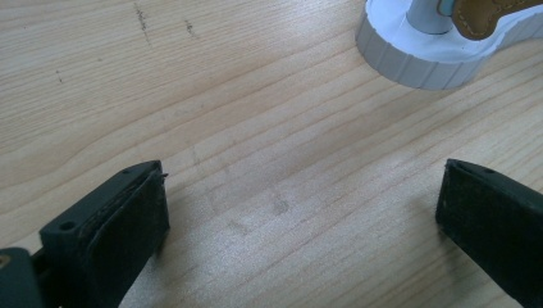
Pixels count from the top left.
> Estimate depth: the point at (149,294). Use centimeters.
8.6
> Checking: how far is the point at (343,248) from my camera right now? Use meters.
0.092
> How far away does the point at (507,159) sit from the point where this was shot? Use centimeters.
10.5
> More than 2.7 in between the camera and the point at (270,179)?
yes
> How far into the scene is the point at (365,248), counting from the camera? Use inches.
3.6
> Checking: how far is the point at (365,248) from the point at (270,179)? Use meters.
0.040
